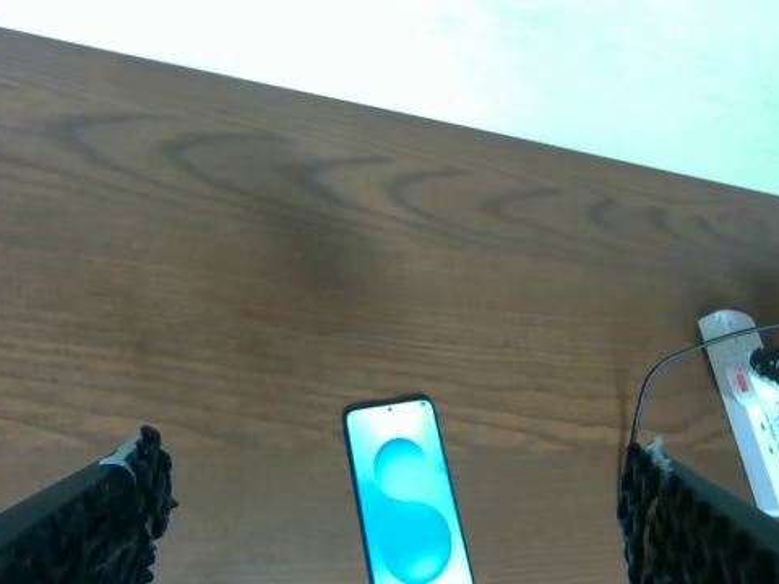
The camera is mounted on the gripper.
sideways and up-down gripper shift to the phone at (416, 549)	Right by 1 cm; down by 26 cm
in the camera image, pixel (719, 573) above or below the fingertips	Below
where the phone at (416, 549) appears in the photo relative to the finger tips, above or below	Below
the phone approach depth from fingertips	19 cm
